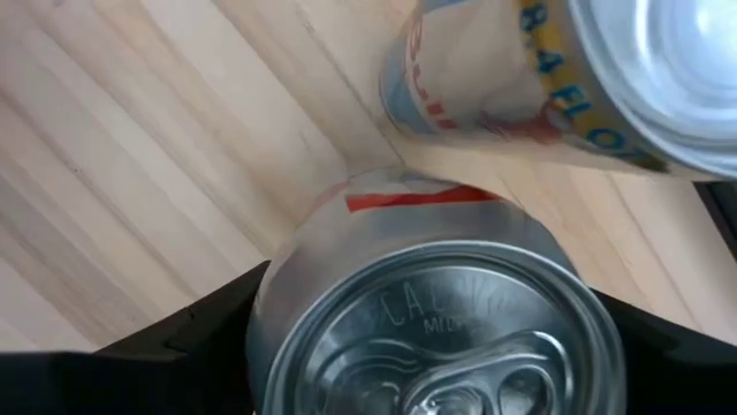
The camera depth at the spot at <196, 149> is 16 centimeters.
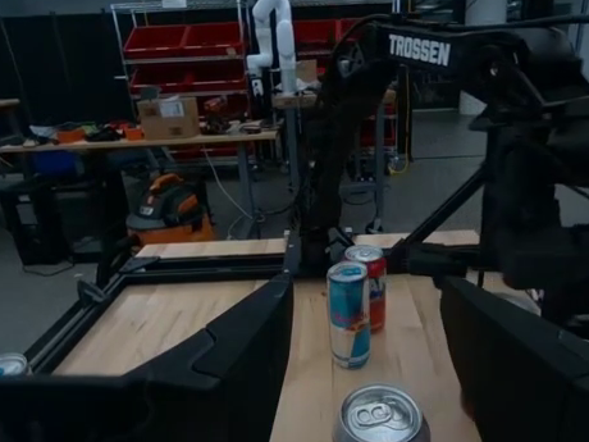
The camera depth at the spot at <105, 231> is 284 centimeters.
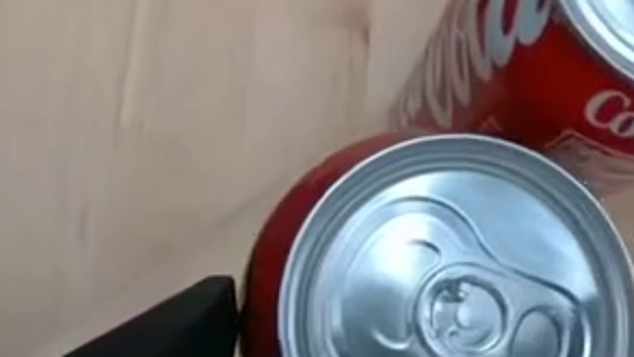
The camera depth at the spot at <128, 269> is 26 centimeters.
